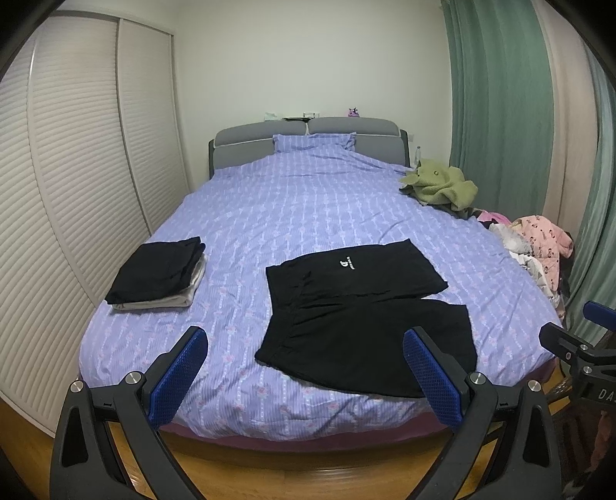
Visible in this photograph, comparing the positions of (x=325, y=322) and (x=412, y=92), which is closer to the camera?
(x=325, y=322)

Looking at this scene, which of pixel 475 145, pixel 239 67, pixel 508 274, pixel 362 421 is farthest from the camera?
pixel 239 67

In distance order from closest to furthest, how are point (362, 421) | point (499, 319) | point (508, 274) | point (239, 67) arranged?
point (362, 421) < point (499, 319) < point (508, 274) < point (239, 67)

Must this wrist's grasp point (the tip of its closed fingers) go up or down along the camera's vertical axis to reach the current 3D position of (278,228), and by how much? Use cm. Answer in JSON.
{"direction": "up", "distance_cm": 16.9}

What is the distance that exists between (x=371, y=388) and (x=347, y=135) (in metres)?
1.99

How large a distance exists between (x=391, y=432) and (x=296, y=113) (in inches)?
98.88

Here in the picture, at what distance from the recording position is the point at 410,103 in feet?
6.18

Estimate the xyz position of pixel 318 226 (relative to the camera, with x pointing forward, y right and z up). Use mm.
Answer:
(951, 54, 143)

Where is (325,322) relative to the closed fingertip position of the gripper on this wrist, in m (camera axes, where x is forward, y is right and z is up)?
(0.430, 0.051, -0.112)

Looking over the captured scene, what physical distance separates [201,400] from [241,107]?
8.138 feet

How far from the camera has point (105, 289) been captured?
1.19 meters

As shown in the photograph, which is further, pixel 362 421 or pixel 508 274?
pixel 508 274

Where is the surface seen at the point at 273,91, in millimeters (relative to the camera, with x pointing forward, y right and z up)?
(1907, -315, 1702)

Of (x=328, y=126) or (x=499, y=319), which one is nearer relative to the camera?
(x=499, y=319)

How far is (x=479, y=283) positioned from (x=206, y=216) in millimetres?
1232

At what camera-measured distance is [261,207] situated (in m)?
1.14

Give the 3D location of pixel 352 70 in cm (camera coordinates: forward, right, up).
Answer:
(175.9, 47.6, 190.9)

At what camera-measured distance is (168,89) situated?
1.65 m

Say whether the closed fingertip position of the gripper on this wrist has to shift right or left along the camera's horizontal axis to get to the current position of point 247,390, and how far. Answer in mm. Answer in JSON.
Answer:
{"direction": "left", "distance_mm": 124}

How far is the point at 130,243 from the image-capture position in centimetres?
149.9

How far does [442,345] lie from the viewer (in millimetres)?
480

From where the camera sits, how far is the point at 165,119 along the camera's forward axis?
1.76 meters

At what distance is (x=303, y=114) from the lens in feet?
6.72

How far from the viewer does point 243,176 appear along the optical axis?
168.4cm

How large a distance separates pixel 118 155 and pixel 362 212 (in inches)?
69.67

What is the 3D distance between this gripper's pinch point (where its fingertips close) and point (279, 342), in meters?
0.43

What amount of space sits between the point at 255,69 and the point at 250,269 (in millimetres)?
2227
